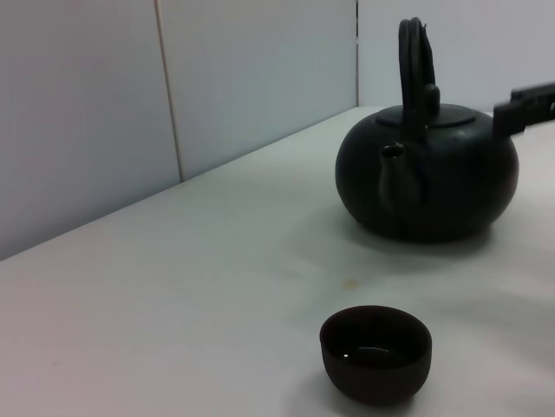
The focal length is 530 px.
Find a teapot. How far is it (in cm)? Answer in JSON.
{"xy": [425, 178], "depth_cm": 35.5}
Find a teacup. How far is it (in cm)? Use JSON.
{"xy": [375, 352], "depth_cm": 27.1}
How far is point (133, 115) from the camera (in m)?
0.51
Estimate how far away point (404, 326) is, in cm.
25.9
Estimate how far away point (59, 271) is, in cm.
39.9
